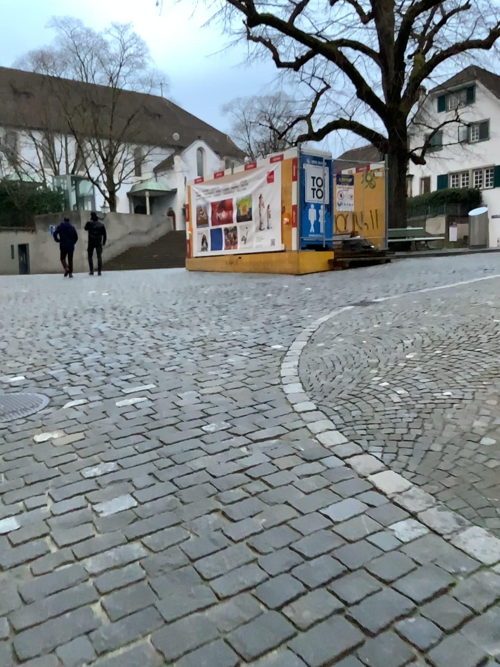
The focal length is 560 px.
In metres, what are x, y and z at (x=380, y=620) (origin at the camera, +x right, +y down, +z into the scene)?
(0.43, 0.97, 1.84)

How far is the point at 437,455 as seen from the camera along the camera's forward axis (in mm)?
2939

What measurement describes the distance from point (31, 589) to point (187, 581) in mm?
560

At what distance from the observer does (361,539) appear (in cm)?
229

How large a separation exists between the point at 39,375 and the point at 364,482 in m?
3.09

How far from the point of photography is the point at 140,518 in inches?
97.0

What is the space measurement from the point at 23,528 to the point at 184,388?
6.71ft

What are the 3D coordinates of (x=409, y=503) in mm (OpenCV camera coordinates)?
(734, 811, 2549)

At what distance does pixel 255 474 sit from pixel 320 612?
1.05m

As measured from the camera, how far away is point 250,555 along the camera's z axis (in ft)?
7.15

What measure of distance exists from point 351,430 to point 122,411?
1565 millimetres

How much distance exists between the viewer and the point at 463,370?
13.9 ft

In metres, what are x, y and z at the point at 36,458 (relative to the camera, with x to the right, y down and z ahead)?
(-1.20, 0.74, 3.12)

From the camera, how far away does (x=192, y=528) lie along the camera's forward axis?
2.37 metres

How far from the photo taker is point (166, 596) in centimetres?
194

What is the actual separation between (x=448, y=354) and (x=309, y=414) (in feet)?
5.36

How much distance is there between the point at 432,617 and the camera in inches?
72.7

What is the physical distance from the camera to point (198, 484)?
9.10 feet
